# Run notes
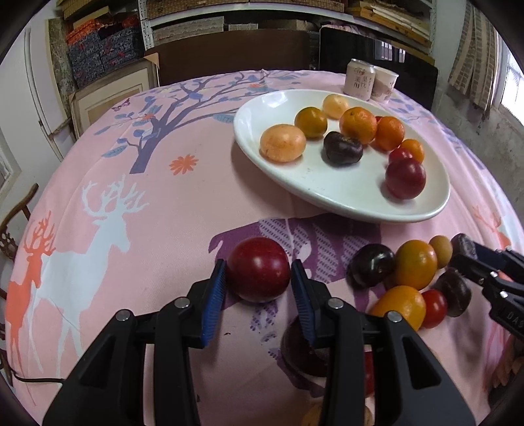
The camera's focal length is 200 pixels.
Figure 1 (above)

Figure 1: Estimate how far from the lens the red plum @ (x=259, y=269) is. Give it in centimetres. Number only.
10.0
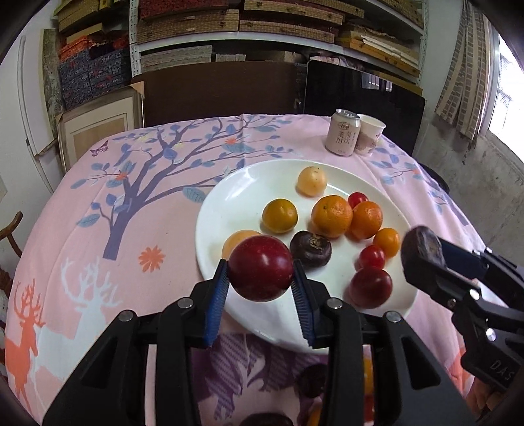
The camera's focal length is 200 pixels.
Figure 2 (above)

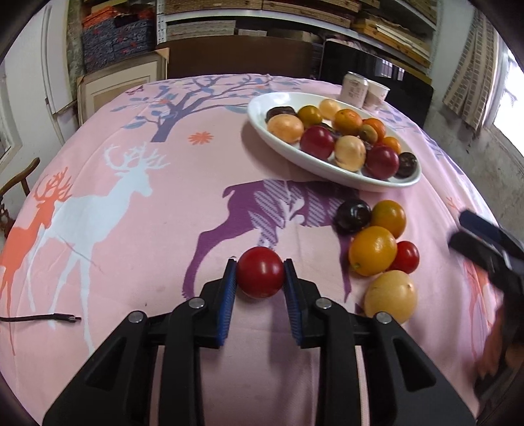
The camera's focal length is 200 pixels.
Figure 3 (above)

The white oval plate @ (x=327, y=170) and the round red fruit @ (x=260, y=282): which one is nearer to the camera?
round red fruit
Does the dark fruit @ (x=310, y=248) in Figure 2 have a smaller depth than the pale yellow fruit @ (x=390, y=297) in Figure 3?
No
